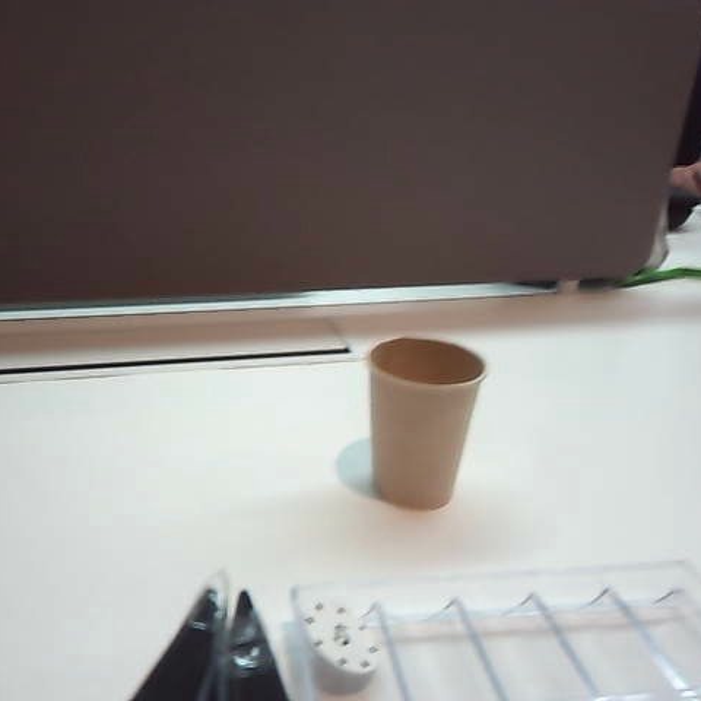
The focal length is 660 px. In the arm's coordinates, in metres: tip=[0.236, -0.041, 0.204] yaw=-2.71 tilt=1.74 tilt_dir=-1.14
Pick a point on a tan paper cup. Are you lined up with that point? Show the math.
Tan paper cup: pixel (408, 451)
Going straight down, the gripper lands: below the picture
Gap right in the picture ≈ 0.075 m
Gap up in the picture ≈ 0.277 m
Picture right, in the arm's axes = (cos(yaw), sin(yaw)) = (cos(-2.71), sin(-2.71)) = (-0.908, -0.418)
Picture up, in the arm's axes = (-sin(yaw), cos(yaw)) = (0.418, -0.908)
Move = gap right × picture right + gap up × picture up = 0.075 × (-0.908, -0.418) + 0.277 × (0.418, -0.908) = (0.048, -0.283) m
Target = tip + move = (0.236, -0.041) + (0.048, -0.283) = (0.284, -0.324) m
Distance to move = √(0.048² + (-0.283)²) = 0.287 m
Lined up (within 0.02 m)? 0.287 ≥ 0.02, so no
